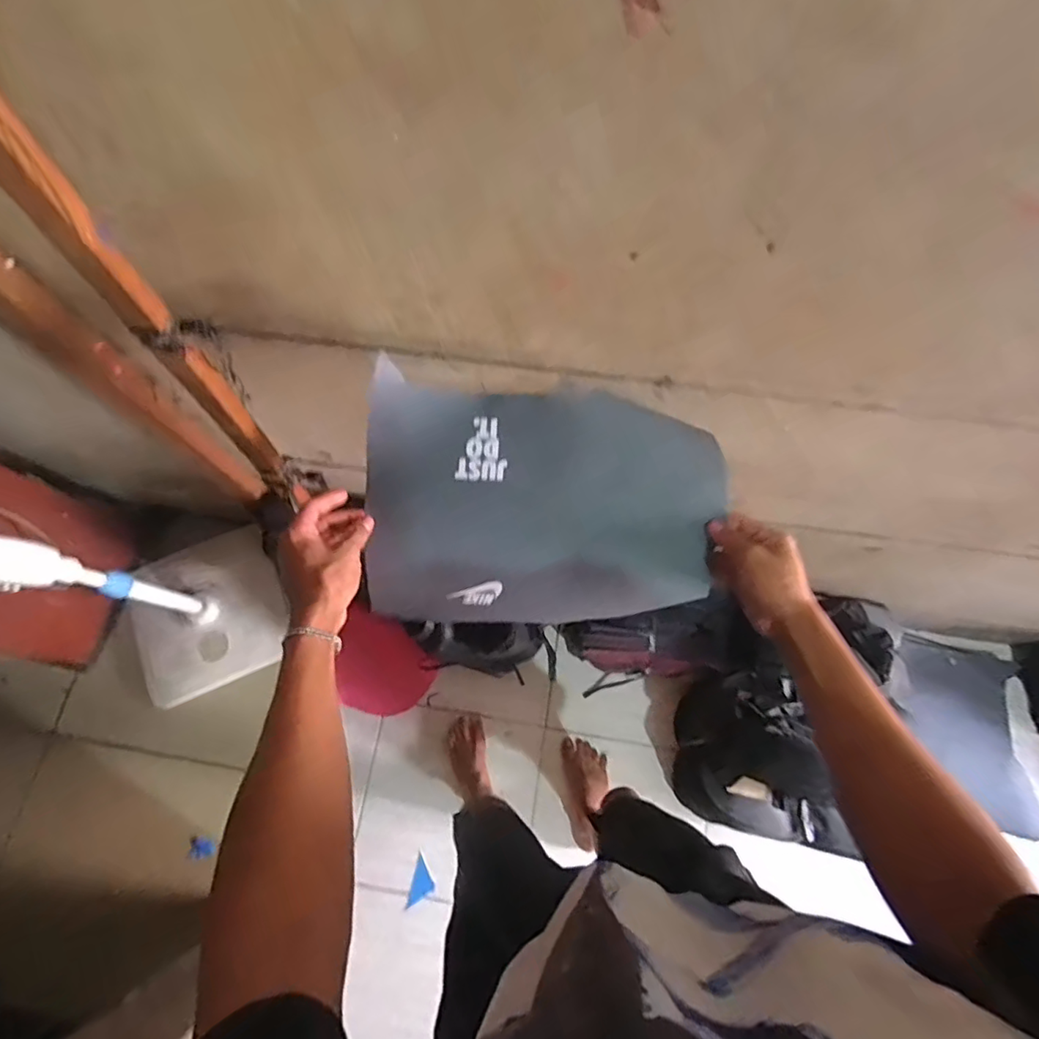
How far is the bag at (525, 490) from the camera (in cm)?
59.9
